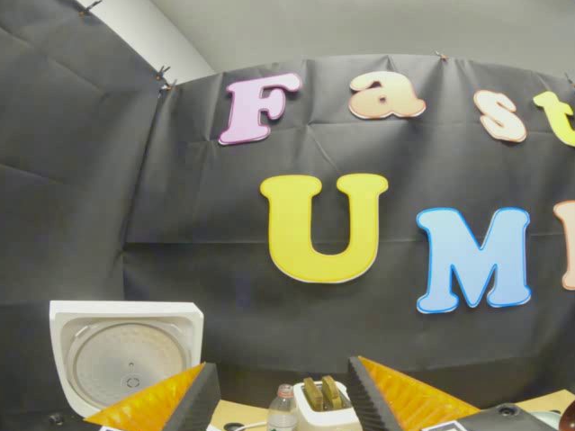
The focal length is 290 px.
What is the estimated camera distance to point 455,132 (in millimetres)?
768

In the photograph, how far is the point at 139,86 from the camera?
1.05 m

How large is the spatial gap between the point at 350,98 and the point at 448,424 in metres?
1.01

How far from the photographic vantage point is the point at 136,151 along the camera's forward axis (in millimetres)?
1037

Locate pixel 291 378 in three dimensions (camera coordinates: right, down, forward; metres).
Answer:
(0.013, 0.502, 0.667)

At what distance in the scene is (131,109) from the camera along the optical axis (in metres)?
1.01

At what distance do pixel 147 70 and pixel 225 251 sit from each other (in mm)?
1073

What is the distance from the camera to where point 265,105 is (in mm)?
983

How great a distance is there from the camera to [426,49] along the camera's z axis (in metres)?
2.02

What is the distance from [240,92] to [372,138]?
580 mm

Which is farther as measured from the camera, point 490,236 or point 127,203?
point 127,203

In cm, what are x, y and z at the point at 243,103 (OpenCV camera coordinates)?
(-16.5, -49.5, 102.1)

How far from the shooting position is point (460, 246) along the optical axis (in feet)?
2.19

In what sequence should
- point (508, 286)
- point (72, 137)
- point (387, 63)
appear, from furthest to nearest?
1. point (387, 63)
2. point (72, 137)
3. point (508, 286)

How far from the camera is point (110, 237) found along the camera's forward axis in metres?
0.87

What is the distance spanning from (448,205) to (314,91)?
2.099ft

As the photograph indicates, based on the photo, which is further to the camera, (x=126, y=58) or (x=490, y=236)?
(x=126, y=58)

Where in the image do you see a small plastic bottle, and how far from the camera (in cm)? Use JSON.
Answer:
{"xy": [281, 421], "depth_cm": 40.6}
